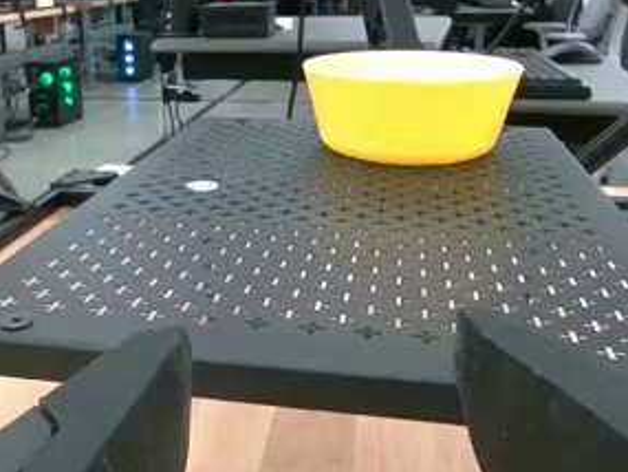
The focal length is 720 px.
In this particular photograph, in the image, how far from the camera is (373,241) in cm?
27.3

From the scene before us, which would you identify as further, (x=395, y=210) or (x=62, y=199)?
(x=62, y=199)

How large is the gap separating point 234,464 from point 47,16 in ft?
13.133

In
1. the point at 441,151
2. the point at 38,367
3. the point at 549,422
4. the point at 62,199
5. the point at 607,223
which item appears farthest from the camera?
the point at 62,199

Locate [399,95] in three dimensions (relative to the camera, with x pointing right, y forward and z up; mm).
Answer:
(43, 373, 73)

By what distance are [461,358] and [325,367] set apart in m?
0.081

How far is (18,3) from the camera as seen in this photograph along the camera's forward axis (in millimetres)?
3840

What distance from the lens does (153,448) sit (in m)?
0.080

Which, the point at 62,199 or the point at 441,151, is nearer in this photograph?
the point at 441,151

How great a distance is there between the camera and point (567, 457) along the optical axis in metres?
0.078

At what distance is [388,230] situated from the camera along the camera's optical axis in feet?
0.931

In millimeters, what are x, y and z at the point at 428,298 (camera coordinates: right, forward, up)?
(35, 226, -19)

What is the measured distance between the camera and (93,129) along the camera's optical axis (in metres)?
3.572

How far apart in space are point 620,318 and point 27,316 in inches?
6.80

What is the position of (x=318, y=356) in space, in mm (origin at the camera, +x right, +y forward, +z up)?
(1, 190, -31)

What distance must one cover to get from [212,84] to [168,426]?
3.583ft

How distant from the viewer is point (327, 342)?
198 millimetres

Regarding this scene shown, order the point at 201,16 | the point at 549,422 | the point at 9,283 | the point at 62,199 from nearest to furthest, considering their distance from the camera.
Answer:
the point at 549,422 < the point at 9,283 < the point at 62,199 < the point at 201,16

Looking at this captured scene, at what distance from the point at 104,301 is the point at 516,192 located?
0.196 meters

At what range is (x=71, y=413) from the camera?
0.071 metres

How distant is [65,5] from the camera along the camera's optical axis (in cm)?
397.2

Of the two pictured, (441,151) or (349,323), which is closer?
(349,323)

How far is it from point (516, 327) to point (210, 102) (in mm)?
1093
